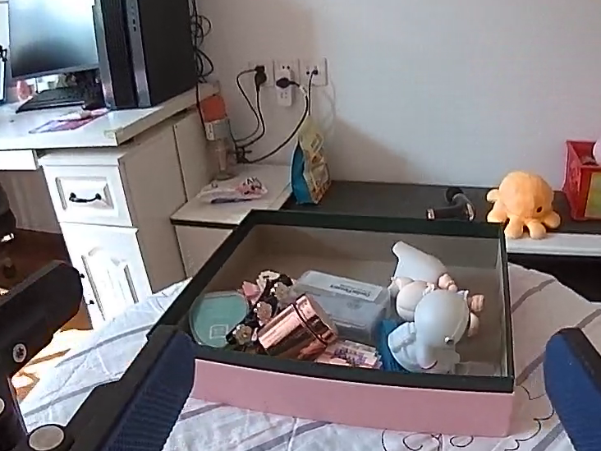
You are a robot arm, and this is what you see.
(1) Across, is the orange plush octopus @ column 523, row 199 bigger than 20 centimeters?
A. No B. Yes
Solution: A
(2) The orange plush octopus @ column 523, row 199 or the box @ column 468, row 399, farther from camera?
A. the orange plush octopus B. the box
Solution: A
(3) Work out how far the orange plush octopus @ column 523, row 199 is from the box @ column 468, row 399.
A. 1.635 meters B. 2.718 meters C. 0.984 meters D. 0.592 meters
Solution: C
